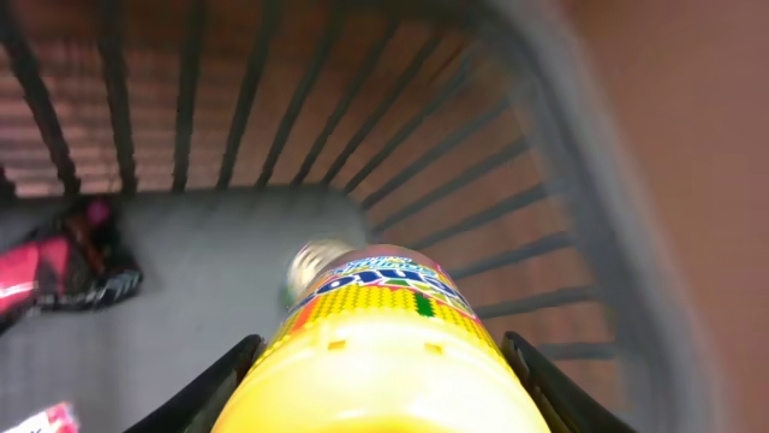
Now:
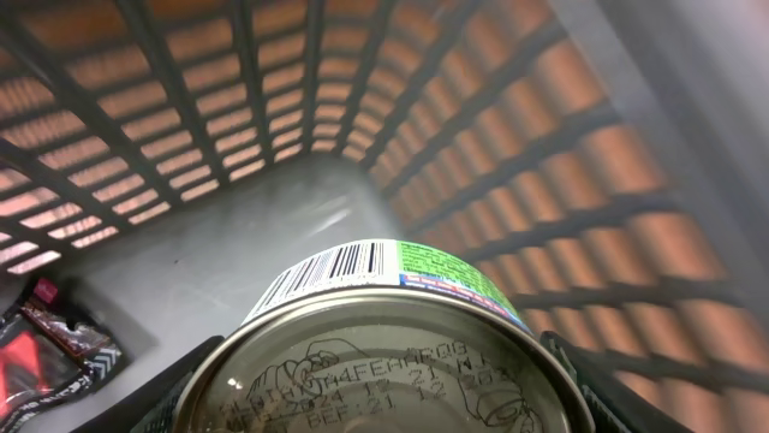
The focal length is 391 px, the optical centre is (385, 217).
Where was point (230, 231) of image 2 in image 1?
[248, 221]
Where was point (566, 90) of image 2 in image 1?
[517, 181]
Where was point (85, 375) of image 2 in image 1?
[99, 291]
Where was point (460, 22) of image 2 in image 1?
[469, 133]
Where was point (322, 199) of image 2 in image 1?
[321, 222]
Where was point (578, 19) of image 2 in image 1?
[530, 148]
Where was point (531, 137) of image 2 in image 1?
[496, 200]
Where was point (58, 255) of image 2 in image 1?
[121, 190]
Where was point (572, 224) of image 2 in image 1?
[504, 257]
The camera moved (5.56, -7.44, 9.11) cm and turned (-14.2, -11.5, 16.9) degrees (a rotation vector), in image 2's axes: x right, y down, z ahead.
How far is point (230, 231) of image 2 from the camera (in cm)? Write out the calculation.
Match in image 1: (248, 221)
Lens distortion: small
Corrected for the turn = (248, 221) rotated by (14.2, 11.5, -16.9) degrees = (322, 153)
Parallax in x = 322 − 230 = 92 px
Pixels from centre = 322 − 385 = -63 px
Depth = (focal length × move right − pixels from centre × move ahead) / parallax = (391 × 5.56 − (-63) × 9.11) / 92 = (2173.96 − (-573.93)) / 92 = 2747.89 / 92 = 29.9 cm
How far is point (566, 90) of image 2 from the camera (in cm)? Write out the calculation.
Match in image 1: (517, 181)
Lens distortion: small
Corrected for the turn = (517, 181) rotated by (14.2, 11.5, -16.9) degrees = (590, 14)
Parallax in y = 14 − 90 = -76 px
Pixels from centre = 14 − 217 = -203 px
Depth = (focal length × move down − pixels from centre × move ahead) / parallax = (391 × (-7.44) − (-203) × 9.11) / (-76) = (-2909.04 − (-1849.33)) / (-76) = -1059.71 / (-76) = 13.9 cm
